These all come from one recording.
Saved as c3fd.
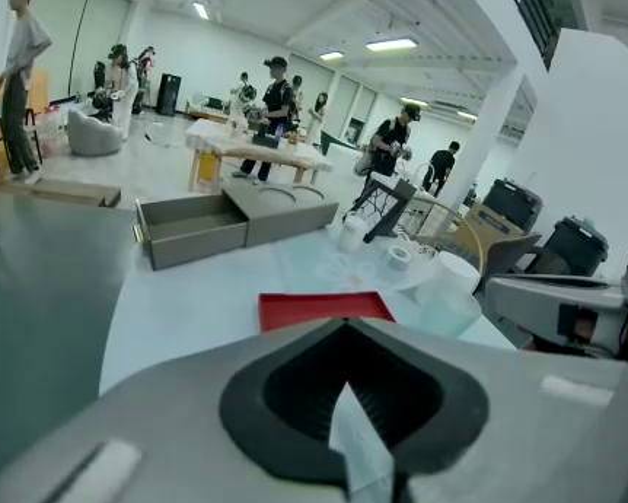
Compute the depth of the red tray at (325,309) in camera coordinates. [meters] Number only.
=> 0.33
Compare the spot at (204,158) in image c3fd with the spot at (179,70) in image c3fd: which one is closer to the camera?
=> spot at (204,158) in image c3fd
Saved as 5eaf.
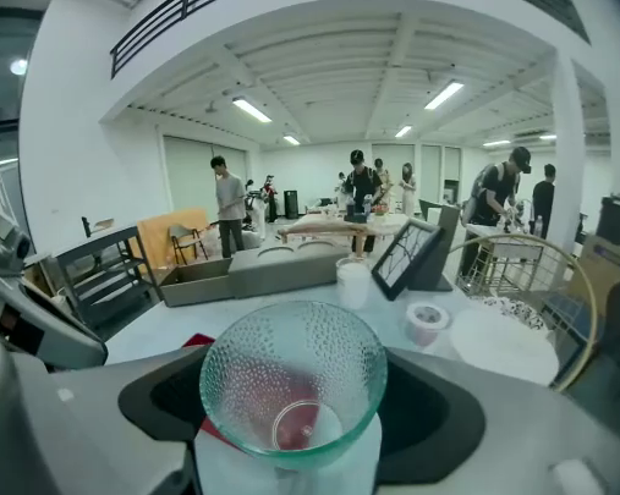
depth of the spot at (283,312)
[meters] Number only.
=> 0.09
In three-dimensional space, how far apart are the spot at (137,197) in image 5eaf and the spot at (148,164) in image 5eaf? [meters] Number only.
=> 0.64
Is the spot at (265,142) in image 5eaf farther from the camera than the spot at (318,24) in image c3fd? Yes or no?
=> Yes.
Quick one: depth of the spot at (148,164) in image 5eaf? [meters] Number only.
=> 2.44
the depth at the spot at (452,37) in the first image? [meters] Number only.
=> 1.61
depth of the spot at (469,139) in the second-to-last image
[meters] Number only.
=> 1.86
